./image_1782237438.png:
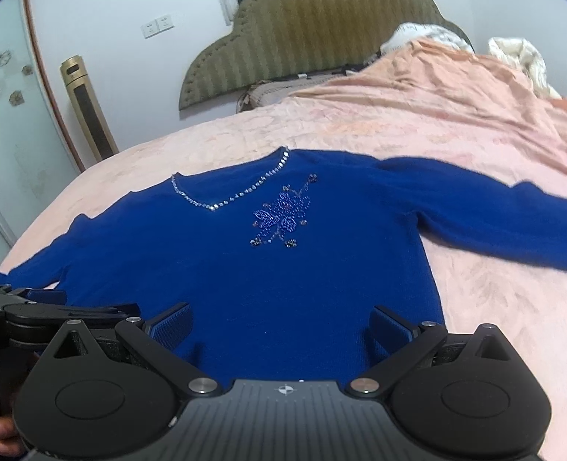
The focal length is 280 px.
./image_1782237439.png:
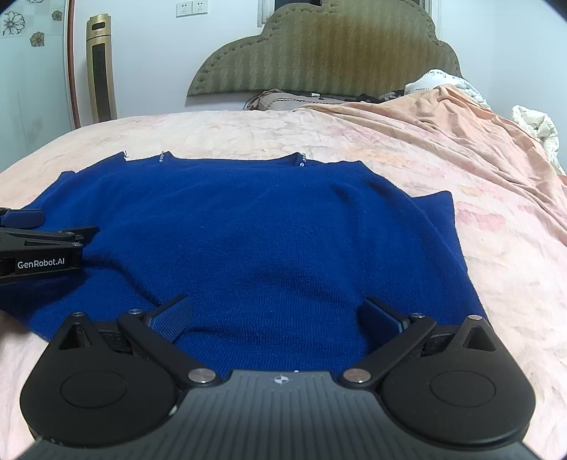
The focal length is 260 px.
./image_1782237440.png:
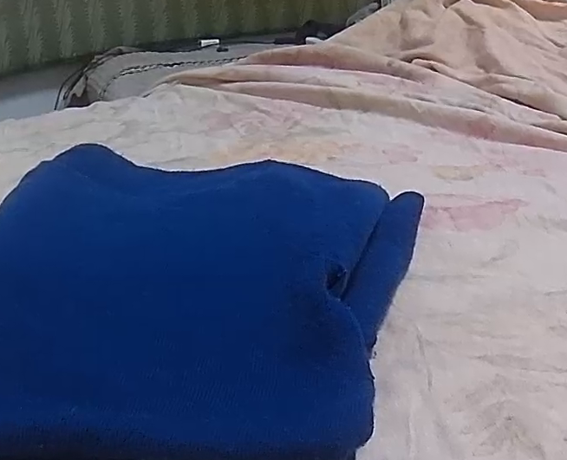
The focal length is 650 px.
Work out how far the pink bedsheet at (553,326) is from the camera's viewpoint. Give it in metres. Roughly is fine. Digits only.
0.27
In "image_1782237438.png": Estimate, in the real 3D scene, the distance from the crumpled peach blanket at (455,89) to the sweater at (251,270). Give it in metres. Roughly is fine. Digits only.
0.58
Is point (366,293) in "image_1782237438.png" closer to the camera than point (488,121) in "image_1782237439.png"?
Yes
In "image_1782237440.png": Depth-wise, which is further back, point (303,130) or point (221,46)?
point (221,46)
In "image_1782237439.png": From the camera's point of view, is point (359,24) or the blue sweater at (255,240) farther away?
point (359,24)
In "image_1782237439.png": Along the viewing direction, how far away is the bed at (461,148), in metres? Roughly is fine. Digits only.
0.38
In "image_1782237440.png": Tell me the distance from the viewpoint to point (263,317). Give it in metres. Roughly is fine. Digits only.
0.25
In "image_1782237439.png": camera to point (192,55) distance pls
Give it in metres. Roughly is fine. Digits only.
1.11
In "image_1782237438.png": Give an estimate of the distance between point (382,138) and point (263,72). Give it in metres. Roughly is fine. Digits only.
1.22
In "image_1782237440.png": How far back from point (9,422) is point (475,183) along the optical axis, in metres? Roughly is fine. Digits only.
0.23
